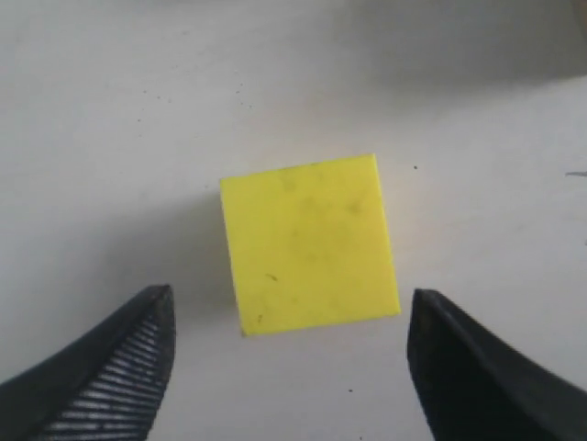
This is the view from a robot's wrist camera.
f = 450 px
**distance camera the surface at (242, 390)
Tell me briefly.**
23.0 cm or so.

**distance camera the surface at (399, 388)
Tell me briefly.**
22.3 cm or so.

**distance camera the surface at (509, 31)
Tell me briefly.**
21.9 cm or so.

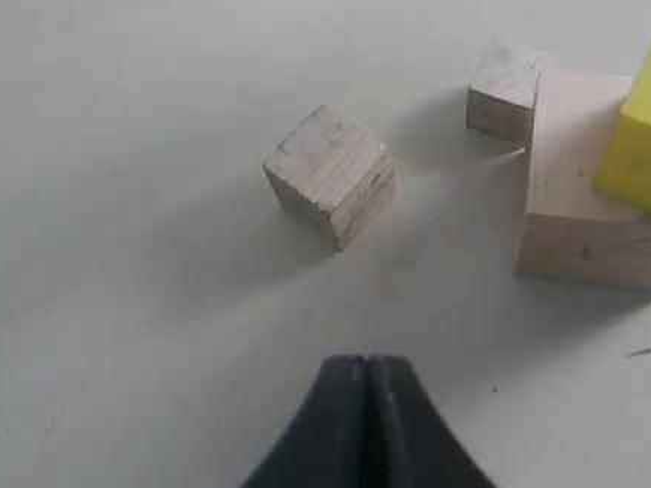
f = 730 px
**distance camera the surface at (183, 439)
Tell me briefly.**
38.9 cm or so.

**distance camera the surface at (309, 148)
Tell me briefly.**
39.2 cm or so.

**distance camera the surface at (304, 481)
Tell me briefly.**
8.1 cm or so.

